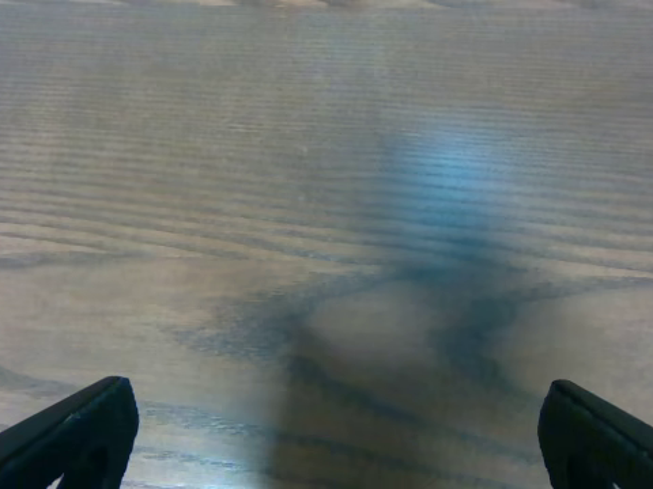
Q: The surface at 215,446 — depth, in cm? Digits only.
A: 18.6
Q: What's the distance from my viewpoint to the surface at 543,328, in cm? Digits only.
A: 19.7
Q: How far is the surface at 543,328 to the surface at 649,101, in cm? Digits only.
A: 15.1
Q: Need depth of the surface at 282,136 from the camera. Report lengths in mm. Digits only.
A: 248
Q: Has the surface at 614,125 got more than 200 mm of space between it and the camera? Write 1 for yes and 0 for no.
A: 1
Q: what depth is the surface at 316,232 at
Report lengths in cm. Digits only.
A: 22.3
